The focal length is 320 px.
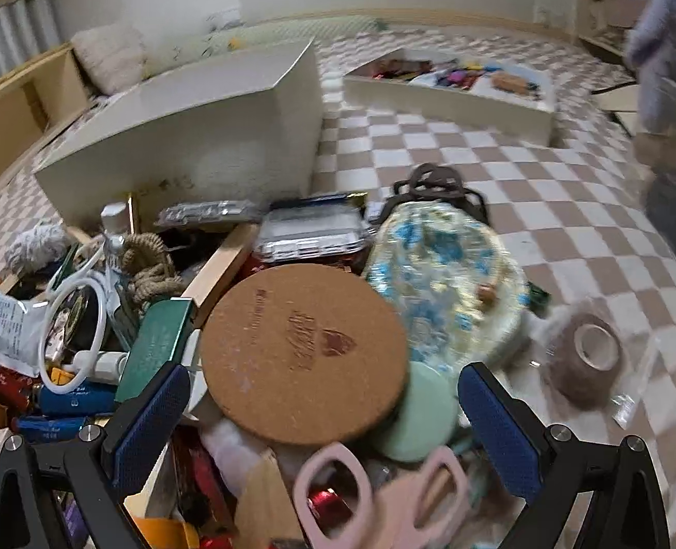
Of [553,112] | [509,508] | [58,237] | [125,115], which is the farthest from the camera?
[125,115]

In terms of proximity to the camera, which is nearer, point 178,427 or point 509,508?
point 509,508

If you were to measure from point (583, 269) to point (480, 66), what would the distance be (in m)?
0.50

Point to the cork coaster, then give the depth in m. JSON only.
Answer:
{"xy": [302, 352], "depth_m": 0.137}

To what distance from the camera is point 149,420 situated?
0.241 ft

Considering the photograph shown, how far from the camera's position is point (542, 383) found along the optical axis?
14.8 cm

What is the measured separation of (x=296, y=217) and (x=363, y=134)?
0.668ft

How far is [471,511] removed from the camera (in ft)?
0.36

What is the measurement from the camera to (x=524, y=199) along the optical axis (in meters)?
0.26

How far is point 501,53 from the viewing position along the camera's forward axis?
0.65m

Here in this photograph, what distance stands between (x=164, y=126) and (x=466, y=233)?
227 millimetres

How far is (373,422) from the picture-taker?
0.12 metres

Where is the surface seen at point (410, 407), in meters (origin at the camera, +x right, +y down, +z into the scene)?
(0.033, 0.060, 0.134)

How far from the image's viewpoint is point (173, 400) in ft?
0.30

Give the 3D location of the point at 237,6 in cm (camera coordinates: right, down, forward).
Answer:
(-36.4, -101.1, 84.0)

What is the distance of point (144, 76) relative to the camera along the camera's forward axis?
0.87 meters

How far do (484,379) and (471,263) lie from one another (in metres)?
0.09

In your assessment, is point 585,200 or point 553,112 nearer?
point 585,200
